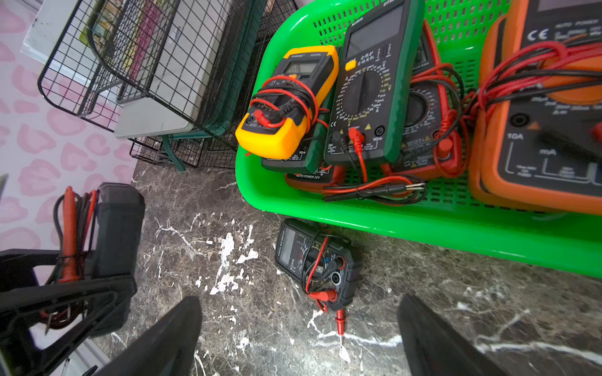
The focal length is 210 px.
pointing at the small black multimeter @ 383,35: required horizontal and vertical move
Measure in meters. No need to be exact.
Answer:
0.09 metres to the right, then 0.12 metres up
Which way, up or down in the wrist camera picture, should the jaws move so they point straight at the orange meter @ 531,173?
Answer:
Up
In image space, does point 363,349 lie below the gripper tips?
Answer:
Yes
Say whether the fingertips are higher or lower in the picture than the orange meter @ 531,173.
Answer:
Lower
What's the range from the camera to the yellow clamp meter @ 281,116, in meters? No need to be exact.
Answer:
0.20 metres
